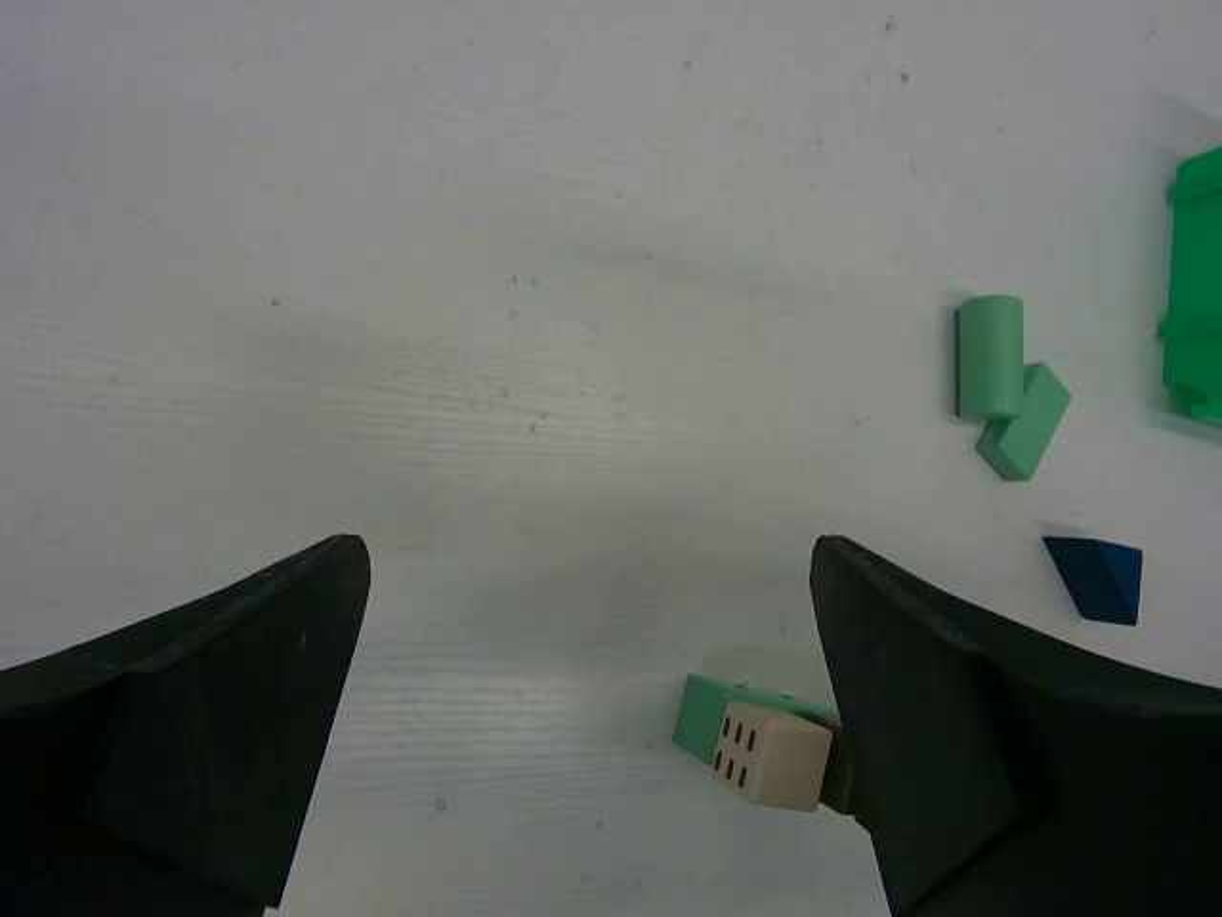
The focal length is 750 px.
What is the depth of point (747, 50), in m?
0.336
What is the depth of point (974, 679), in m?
0.081
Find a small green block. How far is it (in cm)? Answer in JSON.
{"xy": [707, 696], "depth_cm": 29.4}
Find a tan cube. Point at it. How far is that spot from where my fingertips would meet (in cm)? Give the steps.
Where the fingertips would meet: pixel (582, 587), depth ≈ 14.8 cm
Tan cube: pixel (770, 759), depth ≈ 25.5 cm
Ahead = object depth - fingertip depth = 25.5 - 14.8 = 10.7 cm
Right of the fingertips ≈ 5.9 cm
Down from the fingertips ≈ 7.7 cm
Total distance = √(ahead² + right² + down²) = √(10.7² + 5.9² + 7.7²) = 14.4 cm
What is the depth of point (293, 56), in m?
0.258
